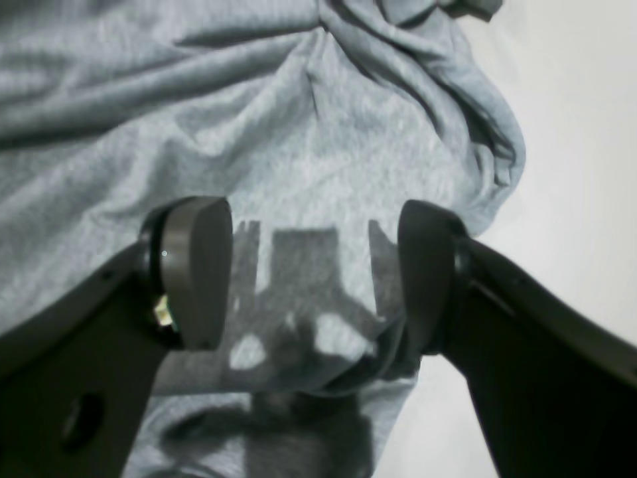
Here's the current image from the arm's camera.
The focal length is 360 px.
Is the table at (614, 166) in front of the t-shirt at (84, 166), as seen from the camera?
No

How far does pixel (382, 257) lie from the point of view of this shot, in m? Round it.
0.21 m

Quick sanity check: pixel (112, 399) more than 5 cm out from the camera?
Yes

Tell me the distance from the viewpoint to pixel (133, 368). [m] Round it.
0.08 m

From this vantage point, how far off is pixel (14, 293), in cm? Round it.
18 cm

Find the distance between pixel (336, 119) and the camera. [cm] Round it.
22 cm

